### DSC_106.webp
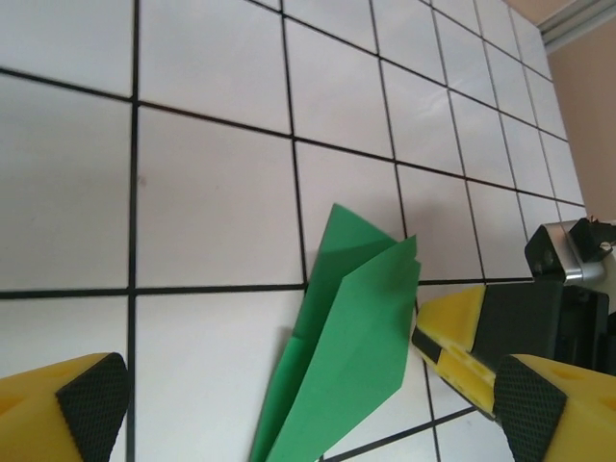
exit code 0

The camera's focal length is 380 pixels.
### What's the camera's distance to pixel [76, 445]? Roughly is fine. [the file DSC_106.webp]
76 millimeters.

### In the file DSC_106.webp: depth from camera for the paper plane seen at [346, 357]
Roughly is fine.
Roughly 236 millimeters.

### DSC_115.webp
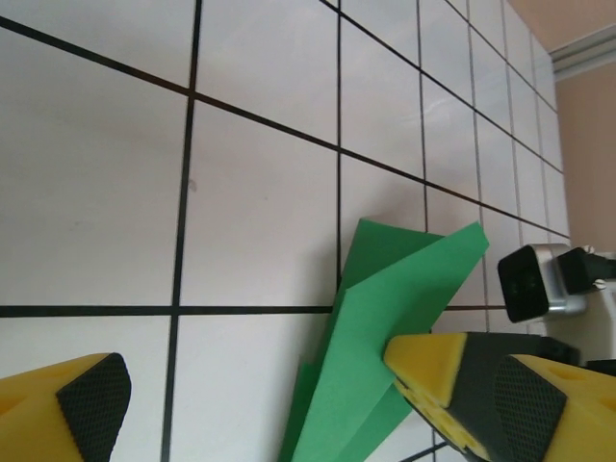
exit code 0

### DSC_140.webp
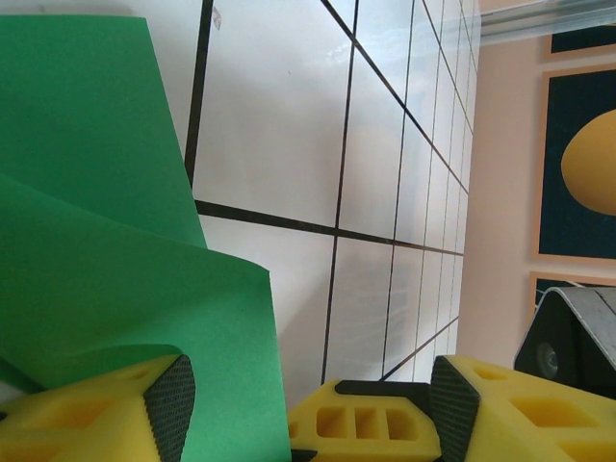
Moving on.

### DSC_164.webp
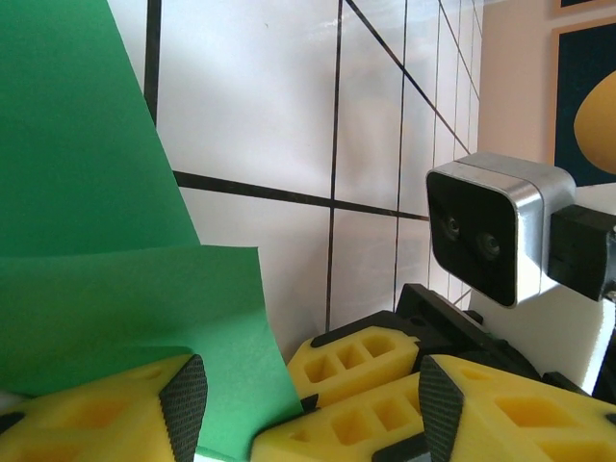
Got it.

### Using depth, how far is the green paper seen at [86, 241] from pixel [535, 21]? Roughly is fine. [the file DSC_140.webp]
Around 812 millimeters.

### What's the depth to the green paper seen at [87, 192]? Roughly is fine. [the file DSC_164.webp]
The camera is 80 millimeters from the green paper seen at [87, 192].

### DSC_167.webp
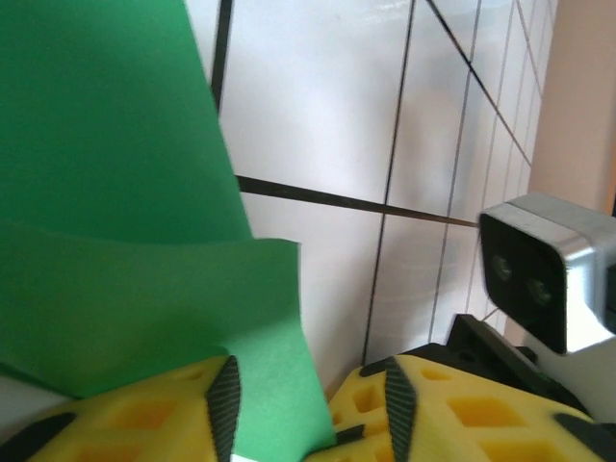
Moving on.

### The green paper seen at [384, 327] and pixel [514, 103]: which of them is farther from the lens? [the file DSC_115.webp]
Pixel [514, 103] sits farther back.

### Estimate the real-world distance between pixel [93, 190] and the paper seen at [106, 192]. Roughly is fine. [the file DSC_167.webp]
Around 2 millimeters, point to point.

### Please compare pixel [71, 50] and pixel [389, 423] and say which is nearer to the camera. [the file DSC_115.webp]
I'd say pixel [71, 50].

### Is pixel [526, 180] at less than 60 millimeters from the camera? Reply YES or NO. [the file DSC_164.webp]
NO

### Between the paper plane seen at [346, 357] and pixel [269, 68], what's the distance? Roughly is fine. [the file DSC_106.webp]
I'd say 198 millimeters.

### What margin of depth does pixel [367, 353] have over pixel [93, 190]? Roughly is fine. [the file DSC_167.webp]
by 110 millimeters

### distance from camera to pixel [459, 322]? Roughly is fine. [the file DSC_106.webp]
The depth is 191 millimeters.

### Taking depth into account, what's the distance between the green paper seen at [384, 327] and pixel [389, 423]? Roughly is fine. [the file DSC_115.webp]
Best guess: 82 millimeters.

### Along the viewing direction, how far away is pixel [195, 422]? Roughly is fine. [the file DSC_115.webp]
Depth: 162 millimeters.

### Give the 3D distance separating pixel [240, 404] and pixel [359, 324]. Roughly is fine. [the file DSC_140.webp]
I'd say 138 millimeters.

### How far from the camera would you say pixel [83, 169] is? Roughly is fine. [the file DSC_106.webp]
I'd say 179 millimeters.

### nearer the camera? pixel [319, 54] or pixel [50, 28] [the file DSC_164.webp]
Pixel [50, 28] is closer.

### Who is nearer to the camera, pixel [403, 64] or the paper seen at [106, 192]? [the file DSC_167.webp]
The paper seen at [106, 192] is in front.

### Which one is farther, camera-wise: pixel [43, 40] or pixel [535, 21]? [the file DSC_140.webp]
Pixel [535, 21] is farther.

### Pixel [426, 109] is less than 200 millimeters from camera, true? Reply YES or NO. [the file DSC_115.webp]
NO

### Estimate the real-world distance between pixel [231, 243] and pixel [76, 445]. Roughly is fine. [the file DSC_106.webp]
Roughly 143 millimeters.

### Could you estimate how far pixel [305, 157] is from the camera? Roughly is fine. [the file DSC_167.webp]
It's 118 millimeters away.

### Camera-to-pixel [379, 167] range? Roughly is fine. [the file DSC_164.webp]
230 millimeters or so.

